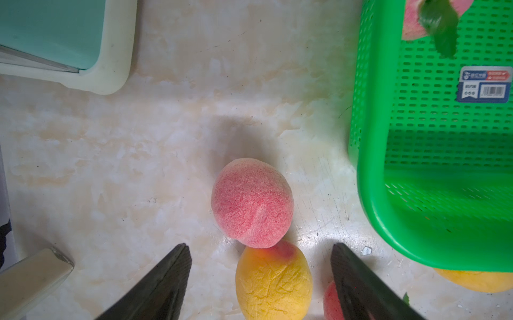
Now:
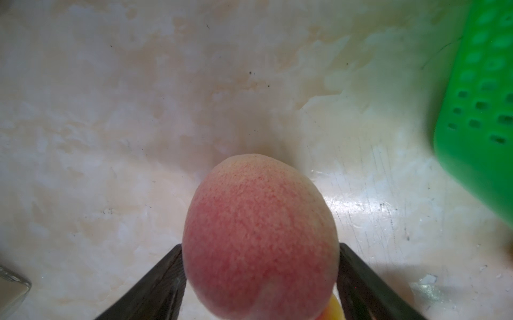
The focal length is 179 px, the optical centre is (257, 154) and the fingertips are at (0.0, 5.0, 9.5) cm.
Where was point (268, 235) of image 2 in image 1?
[259, 186]
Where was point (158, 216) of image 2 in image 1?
[187, 204]
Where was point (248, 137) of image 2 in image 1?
[249, 151]
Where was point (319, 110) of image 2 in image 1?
[288, 137]
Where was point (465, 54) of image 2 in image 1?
[353, 112]
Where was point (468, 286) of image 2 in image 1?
[392, 256]
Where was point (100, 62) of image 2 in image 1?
[170, 108]
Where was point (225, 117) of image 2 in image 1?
[236, 140]
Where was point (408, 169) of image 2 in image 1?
[341, 172]
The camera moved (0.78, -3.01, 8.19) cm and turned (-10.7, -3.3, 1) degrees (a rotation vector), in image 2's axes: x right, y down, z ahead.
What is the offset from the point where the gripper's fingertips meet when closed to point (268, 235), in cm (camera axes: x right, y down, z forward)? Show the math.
Same point in image 1: (259, 186)
Lens distortion: small
With the camera's turn undone = (259, 186) rotated by (10.7, 3.3, -1) degrees = (270, 152)
Shift in y = 152 - 235 = -83 px
Pixels from centre = 152 - 154 = -2 px
Depth = (focal length * move down - pixels from centre * move ahead) / shift = (179 * (-3.01) - (-2) * 8.19) / (-83) = (-538.79 - (-16.38)) / (-83) = -522.41 / (-83) = 6.3 cm
Right of the camera ≈ 0.4 cm
Down from the camera ≈ 2.7 cm
Offset = (right, down, depth) - fingertips = (0.4, 2.7, 6.3) - (0.0, 5.0, 9.5) = (0.4, -2.3, -3.2) cm
Would closing now pinch that exact spot? no
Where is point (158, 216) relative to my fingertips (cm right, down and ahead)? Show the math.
Same point in image 1: (187, 204)
Lens distortion: small
With the camera's turn undone = (187, 204) rotated by (10.7, 3.3, -1) degrees = (201, 170)
Shift in y = 170 - 216 = -46 px
Pixels from centre = 170 - 154 = 16 px
Depth = (focal length * move down - pixels from centre * move ahead) / shift = (179 * (-3.01) - 16 * 8.19) / (-46) = (-538.79 - 131.04) / (-46) = -669.83 / (-46) = 14.6 cm
Right of the camera ≈ -8.1 cm
Down from the camera ≈ 4.7 cm
Offset = (right, down, depth) - fingertips = (-8.1, 4.7, 14.6) - (0.0, 5.0, 9.5) = (-8.1, -0.3, 5.1) cm
Would closing now pinch that exact spot? no
